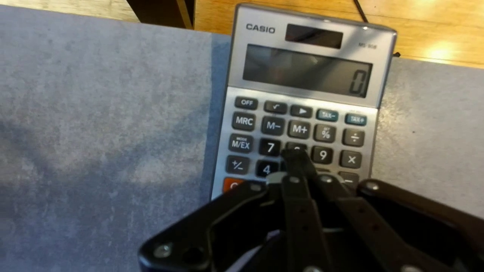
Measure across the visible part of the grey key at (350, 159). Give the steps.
True size ≈ 1.4 cm
Endpoints: (340, 158), (361, 161)
Size in pixels = √((361 - 340)² + (161 - 158)²) = 21 px
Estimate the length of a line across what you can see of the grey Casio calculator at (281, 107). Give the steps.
True size ≈ 10.0 cm
Endpoints: (224, 100), (376, 120)
Size in pixels = √((376 - 224)² + (120 - 100)²) = 153 px
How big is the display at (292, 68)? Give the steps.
True size ≈ 8.1 cm
Endpoints: (245, 61), (368, 80)
Size in pixels = √((368 - 245)² + (80 - 61)²) = 124 px
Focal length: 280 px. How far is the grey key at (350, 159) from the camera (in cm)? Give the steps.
Depth = focal length · true size / size in pixels = 280 · 1.4 / 21 = 18.7 cm
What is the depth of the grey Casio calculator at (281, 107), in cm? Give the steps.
Depth = focal length · true size / size in pixels = 280 · 10.0 / 153 = 18.3 cm
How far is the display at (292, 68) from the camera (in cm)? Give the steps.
Depth = focal length · true size / size in pixels = 280 · 8.1 / 124 = 18.3 cm
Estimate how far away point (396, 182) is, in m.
0.197
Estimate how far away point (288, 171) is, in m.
0.141
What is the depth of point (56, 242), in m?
0.182
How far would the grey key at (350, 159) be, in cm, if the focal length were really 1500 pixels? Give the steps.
Depth = focal length · true size / size in pixels = 1500 · 1.4 / 21 = 100.0 cm
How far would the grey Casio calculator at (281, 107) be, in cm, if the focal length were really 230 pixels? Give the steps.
Depth = focal length · true size / size in pixels = 230 · 10.0 / 153 = 15.0 cm
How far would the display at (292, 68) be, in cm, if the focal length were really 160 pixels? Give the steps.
Depth = focal length · true size / size in pixels = 160 · 8.1 / 124 = 10.5 cm
